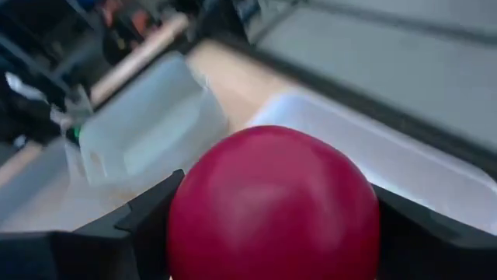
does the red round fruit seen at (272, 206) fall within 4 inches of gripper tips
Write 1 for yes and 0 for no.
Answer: 1
